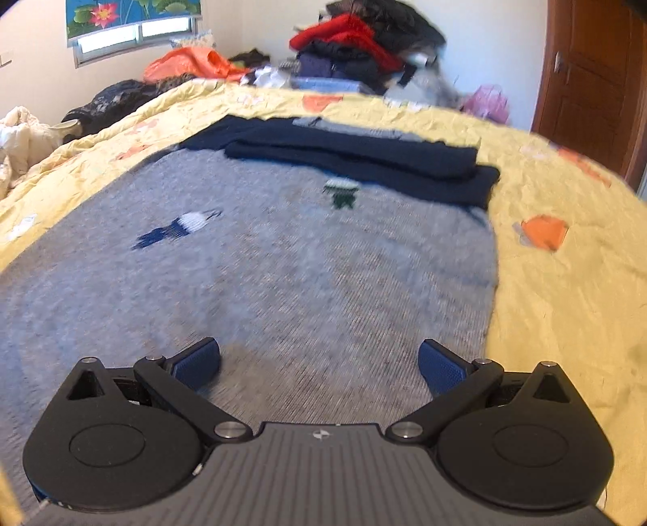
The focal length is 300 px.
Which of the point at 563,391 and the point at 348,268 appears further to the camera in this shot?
the point at 348,268

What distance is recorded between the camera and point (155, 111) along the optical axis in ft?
1.98

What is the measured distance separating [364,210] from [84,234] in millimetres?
268

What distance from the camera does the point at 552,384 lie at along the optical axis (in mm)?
66

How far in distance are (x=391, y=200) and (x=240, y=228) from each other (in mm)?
131

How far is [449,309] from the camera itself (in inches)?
6.33

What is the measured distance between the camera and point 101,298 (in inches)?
6.64

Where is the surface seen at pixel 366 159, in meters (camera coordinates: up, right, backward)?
(0.121, 0.051, -0.307)

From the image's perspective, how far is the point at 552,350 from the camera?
0.443ft

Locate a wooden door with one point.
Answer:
(595,81)

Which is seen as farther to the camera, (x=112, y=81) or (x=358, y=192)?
(x=112, y=81)

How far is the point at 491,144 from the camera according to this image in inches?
16.38

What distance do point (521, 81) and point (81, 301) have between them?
2436mm

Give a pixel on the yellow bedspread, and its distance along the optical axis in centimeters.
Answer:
[566,291], 17.0 centimeters

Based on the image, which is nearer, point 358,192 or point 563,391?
point 563,391

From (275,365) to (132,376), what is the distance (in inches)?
2.83

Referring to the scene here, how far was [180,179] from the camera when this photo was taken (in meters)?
0.30

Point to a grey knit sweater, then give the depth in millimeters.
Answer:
[283,275], 184 millimeters

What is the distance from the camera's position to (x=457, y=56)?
5.164ft

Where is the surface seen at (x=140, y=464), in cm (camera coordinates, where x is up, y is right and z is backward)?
(-3.6, -3.3, -4.0)
